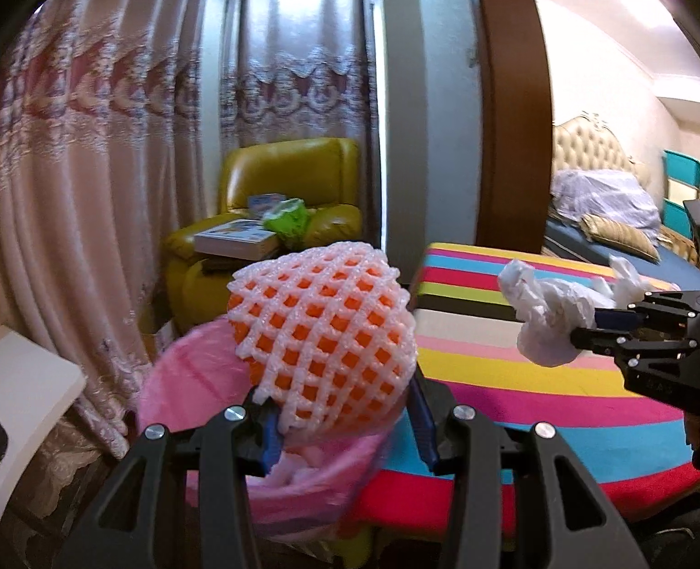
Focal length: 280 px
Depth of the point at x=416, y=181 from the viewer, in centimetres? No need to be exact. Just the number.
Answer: 155
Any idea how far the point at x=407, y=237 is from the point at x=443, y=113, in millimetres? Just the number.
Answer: 811
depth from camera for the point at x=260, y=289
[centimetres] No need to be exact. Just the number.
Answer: 9
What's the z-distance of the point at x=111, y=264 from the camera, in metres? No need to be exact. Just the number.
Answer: 0.79
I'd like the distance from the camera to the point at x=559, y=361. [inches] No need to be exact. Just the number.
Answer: 7
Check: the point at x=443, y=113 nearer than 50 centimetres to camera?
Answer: no
